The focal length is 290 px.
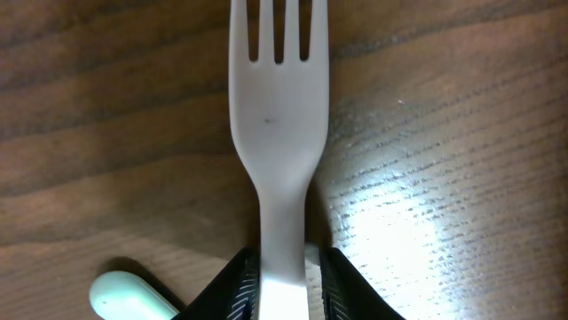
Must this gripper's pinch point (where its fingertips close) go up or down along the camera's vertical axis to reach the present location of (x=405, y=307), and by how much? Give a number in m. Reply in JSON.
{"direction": "down", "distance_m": 0.021}

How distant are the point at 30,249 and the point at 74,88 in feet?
0.203

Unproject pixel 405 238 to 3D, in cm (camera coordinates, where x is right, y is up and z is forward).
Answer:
(3.9, -2.6, 9.4)

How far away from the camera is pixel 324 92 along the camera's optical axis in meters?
0.073

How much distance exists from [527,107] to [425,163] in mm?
30

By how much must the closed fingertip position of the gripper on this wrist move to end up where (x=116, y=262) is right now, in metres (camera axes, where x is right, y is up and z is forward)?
(-0.058, -0.002, 0.004)

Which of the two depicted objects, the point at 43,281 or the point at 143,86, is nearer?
the point at 143,86

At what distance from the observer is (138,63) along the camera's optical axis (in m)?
0.074

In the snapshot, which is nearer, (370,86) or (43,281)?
(370,86)

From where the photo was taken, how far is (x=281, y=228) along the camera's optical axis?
8.4 cm

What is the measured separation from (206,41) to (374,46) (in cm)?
4.2

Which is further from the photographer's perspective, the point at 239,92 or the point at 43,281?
the point at 43,281

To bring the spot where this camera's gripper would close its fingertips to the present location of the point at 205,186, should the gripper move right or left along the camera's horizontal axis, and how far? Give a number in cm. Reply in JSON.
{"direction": "left", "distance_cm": 2.4}

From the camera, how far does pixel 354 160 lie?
0.084 meters

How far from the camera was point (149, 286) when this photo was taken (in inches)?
3.97

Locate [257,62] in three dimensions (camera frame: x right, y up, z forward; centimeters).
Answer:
(-0.7, 2.4, 7.1)

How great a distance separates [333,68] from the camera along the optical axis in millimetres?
74

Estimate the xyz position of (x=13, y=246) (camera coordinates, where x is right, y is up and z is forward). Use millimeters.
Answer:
(-93, -29, 97)

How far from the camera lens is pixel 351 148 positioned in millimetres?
83

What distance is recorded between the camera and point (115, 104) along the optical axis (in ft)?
0.258

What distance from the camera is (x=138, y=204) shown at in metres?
0.090

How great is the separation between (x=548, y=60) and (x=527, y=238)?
57 mm

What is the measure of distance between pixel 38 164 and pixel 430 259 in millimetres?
128

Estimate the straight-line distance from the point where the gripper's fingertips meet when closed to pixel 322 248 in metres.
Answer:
0.014
